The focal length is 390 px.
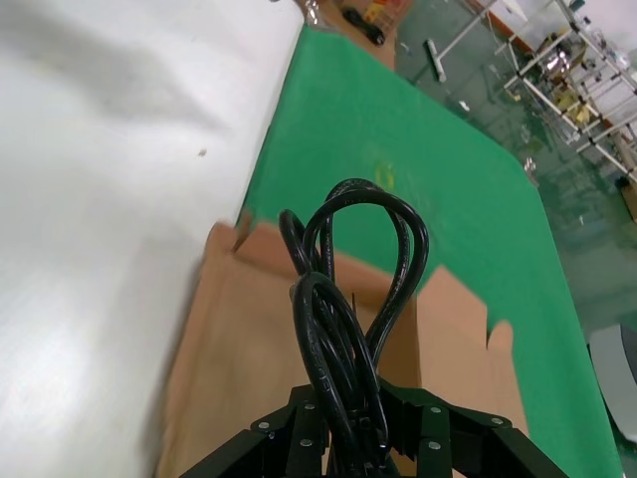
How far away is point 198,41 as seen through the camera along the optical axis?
487 millimetres

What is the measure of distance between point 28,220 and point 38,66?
0.541ft

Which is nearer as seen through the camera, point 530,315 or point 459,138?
point 530,315

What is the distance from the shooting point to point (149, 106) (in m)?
0.398

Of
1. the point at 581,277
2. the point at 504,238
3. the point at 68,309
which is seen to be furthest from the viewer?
the point at 581,277

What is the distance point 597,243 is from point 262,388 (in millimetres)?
3809

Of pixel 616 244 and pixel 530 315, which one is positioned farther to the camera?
pixel 616 244

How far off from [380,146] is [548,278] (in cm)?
37.8

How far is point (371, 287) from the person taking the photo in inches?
15.14

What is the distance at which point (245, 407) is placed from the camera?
0.977 feet

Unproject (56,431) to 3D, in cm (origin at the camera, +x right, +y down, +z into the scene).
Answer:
(-16.4, 11.8, 23.8)

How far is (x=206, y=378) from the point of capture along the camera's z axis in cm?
29.0

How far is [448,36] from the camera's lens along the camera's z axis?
12.833ft

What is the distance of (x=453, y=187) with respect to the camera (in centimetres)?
64.2

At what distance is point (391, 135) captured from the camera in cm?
61.6

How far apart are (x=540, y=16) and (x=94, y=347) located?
5293 millimetres

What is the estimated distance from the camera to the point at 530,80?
432.0cm

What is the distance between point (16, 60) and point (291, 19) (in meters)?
0.416

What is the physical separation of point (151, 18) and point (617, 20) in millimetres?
4962

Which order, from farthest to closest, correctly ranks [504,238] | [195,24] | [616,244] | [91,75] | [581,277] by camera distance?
[616,244] > [581,277] > [504,238] > [195,24] > [91,75]

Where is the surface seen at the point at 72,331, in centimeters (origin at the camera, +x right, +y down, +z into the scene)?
(-17.3, 6.2, 26.8)

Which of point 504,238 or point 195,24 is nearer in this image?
point 195,24

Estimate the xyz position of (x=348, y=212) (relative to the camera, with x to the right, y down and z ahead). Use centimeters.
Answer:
(3.4, -3.5, 47.5)
